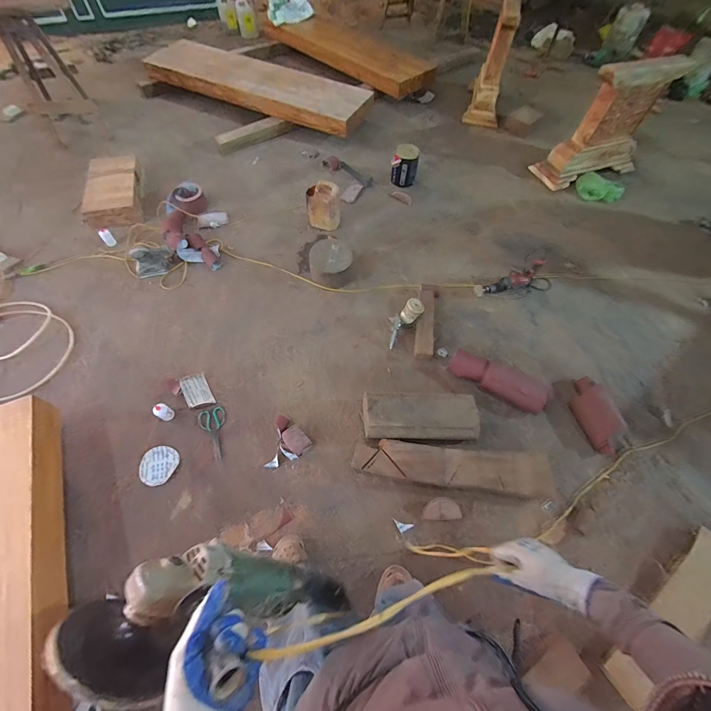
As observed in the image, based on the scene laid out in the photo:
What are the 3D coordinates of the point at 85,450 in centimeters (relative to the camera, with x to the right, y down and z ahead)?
(-109.1, 38.3, 129.5)

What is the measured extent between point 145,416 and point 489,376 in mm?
1551

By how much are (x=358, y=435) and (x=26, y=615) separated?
1138mm

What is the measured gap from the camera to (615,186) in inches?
82.25

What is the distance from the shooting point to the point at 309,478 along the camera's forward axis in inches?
52.23

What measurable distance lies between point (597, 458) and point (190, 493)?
1736 millimetres

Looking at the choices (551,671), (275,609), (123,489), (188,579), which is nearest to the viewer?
(188,579)

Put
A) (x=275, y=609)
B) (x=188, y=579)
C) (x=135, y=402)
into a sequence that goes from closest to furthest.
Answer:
(x=188, y=579) < (x=275, y=609) < (x=135, y=402)

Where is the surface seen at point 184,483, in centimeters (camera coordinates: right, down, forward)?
(-69.0, 51.4, 129.1)

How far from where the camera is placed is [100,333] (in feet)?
5.18

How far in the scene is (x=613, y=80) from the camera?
166.4cm

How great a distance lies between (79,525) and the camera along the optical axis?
1.18 m

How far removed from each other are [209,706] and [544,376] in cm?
176.4

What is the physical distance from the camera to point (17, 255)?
5.844 ft

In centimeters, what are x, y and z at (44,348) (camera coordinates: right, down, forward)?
(-149.7, -3.4, 154.3)

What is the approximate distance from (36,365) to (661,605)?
278.5cm

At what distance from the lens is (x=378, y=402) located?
134.0cm

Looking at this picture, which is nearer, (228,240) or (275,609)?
(275,609)

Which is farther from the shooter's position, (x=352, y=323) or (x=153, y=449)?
(x=352, y=323)

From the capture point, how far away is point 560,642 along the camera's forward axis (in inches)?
42.21

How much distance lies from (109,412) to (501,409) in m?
1.75

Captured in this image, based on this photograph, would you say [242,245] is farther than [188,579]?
Yes

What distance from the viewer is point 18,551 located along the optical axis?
98.3 cm
